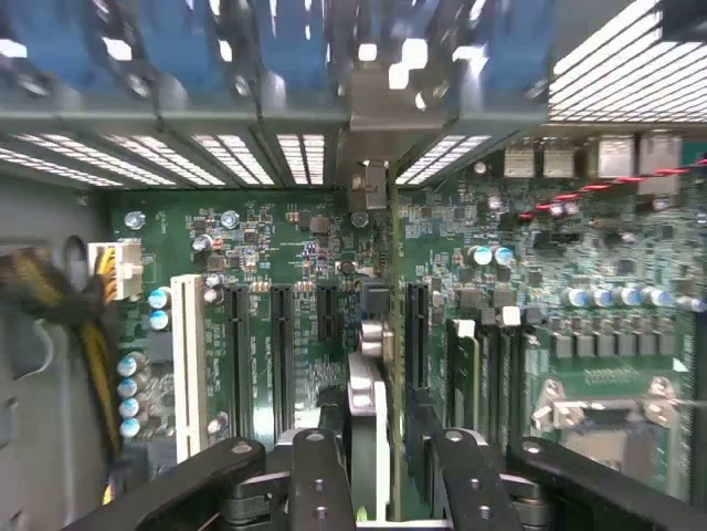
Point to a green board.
286,239
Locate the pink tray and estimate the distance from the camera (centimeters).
can't see any pink tray
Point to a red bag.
not in view
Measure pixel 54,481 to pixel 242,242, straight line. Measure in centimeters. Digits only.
11.5
